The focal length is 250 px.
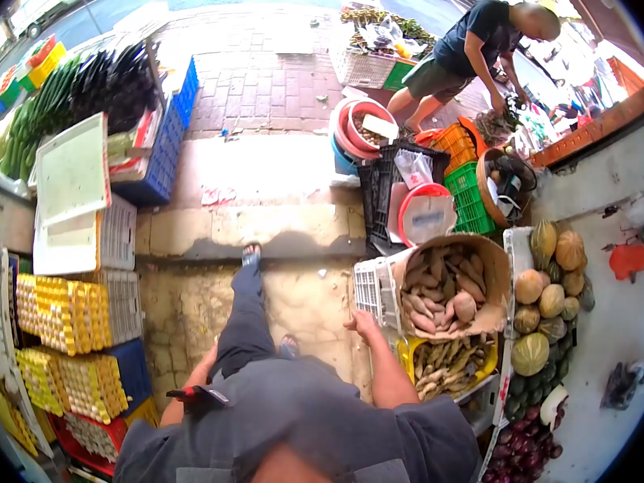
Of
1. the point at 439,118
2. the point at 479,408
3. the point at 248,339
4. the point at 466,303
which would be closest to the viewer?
the point at 248,339

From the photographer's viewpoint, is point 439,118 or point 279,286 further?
point 439,118

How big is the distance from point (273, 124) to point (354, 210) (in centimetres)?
83.3

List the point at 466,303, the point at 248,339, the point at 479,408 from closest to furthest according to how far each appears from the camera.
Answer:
1. the point at 248,339
2. the point at 466,303
3. the point at 479,408

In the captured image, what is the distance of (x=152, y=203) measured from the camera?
3.909 ft

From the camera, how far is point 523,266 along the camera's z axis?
0.768 metres

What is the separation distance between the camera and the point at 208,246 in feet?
4.104

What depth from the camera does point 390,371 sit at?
19.56 inches

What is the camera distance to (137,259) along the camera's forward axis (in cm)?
116.4

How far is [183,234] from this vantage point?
1.224 metres

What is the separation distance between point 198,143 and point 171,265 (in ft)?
2.602

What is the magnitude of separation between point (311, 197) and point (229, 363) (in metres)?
1.069

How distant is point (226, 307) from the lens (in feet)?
4.190

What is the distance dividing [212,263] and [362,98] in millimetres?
1245

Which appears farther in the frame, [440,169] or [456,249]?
[440,169]

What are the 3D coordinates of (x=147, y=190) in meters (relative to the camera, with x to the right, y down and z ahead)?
(-0.975, -0.281, 1.111)

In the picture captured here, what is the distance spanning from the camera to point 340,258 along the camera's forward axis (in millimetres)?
1437

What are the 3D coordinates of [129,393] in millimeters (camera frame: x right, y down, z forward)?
(-1011, 833, 820)

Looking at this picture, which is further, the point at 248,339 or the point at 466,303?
the point at 466,303

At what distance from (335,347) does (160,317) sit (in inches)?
41.64

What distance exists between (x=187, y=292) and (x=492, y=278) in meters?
1.562

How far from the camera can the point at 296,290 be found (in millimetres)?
1372

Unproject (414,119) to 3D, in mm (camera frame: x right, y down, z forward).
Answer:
(719, -926, 1634)
